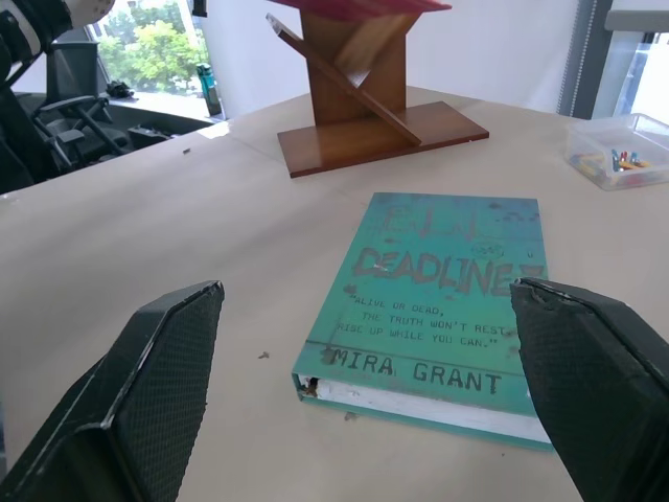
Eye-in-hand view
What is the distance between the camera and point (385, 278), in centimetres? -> 31.6 cm
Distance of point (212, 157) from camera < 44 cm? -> nope
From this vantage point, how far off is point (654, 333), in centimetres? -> 6.8 cm
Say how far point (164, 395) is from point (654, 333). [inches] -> 3.2 in
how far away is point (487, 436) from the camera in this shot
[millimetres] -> 236 mm
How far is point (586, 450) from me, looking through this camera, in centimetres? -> 7.0 cm
